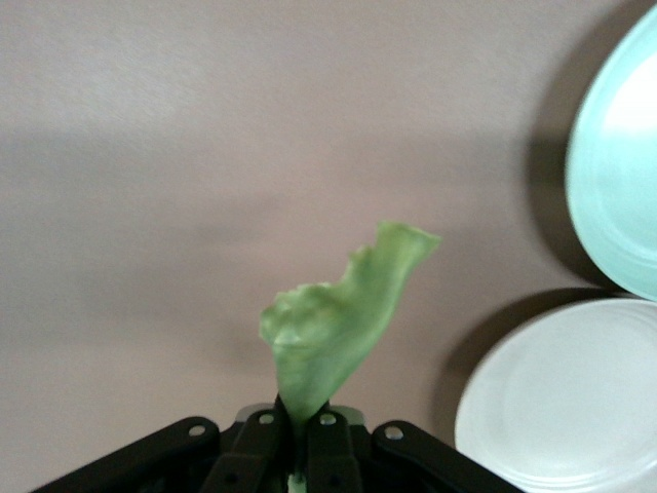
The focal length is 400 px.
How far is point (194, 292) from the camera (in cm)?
27.8
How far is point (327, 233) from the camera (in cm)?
26.6
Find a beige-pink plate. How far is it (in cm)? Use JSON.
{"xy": [565, 401], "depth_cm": 30.1}
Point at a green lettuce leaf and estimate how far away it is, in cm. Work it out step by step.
Location: (339, 324)
Edge pixels: (265, 309), (361, 361)
Apparent span = sqrt((361 - 265)**2 + (361 - 309)**2) = 109 px
Physical span ~ 3.5 cm
Distance from the camera = focal length * physical span / apparent span = 400 * 3.5 / 109 = 12.8 cm
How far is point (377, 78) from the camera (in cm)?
23.6
